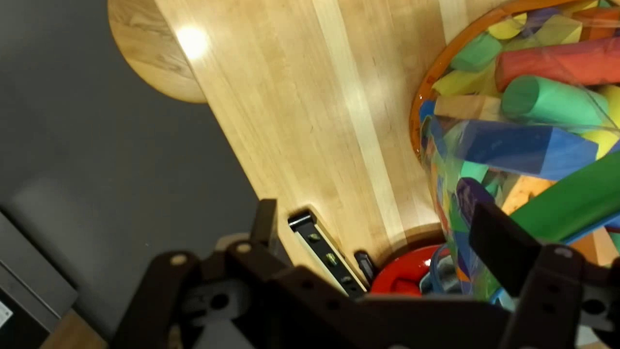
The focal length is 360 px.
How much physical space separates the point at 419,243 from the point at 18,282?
2334 mm

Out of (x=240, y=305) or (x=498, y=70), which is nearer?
(x=240, y=305)

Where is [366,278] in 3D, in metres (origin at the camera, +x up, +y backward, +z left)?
(-0.185, -0.632, -0.100)

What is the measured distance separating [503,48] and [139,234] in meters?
2.088

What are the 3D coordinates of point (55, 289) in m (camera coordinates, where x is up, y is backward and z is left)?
(-0.699, -2.180, 1.563)

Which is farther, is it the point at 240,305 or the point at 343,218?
the point at 343,218

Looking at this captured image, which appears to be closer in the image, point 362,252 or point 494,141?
point 494,141

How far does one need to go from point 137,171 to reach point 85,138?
27.2 cm

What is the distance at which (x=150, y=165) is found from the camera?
1750mm

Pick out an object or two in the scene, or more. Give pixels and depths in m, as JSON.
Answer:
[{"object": "black level", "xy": [330, 257], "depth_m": 0.603}]

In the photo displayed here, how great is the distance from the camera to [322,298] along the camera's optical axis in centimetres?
8.5

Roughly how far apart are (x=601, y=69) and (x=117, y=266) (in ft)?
8.135

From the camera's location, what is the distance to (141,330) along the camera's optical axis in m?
0.079

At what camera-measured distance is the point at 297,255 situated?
2.073 feet

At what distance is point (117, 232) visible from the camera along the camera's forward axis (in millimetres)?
2036

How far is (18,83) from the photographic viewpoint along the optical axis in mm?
1581

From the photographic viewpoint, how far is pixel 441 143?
347 millimetres

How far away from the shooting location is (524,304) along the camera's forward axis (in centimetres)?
8.4
